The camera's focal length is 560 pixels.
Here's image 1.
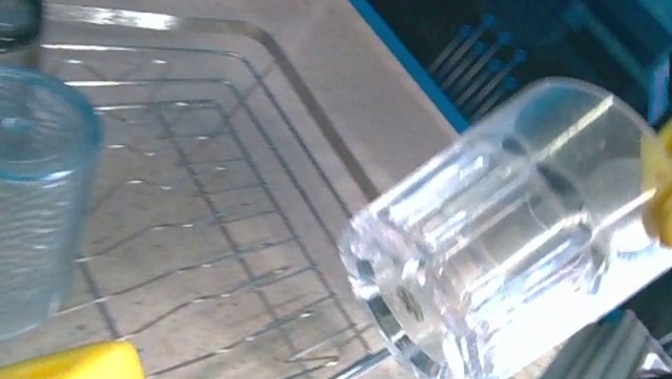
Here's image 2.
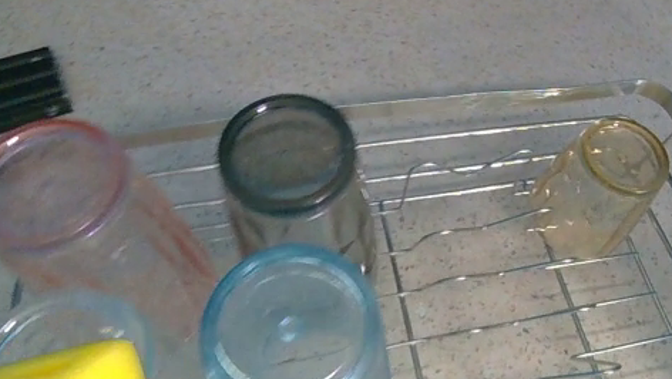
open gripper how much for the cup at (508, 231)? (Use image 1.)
Just about 2.7 inches.
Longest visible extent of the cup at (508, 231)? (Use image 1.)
Estimated 4.1 inches.
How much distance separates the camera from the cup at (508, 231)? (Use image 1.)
It's roughly 6.2 inches from the lens.
